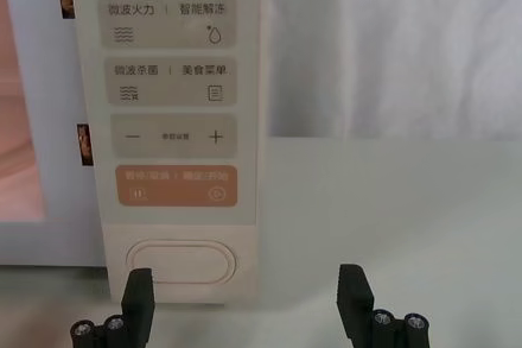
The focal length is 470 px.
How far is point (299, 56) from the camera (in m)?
0.55
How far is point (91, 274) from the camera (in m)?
0.29
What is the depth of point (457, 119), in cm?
56.2
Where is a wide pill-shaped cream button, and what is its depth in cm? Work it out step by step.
Location: (183, 263)
Edges: (126, 263), (234, 263)
Size in the image = 234 - 126 = 108 px
Actual size ≈ 5.7 cm
Depth = focal length × actual size / size in the image = 470 × 5.7 / 108 = 24.8 cm
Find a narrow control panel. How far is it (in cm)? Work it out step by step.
Location: (163, 51)
Edges: (82, 70), (263, 70)
Size in the image = 263 - 82 = 181 px
Actual size ≈ 8.0 cm
Depth = focal length × actual size / size in the image = 470 × 8.0 / 181 = 20.8 cm
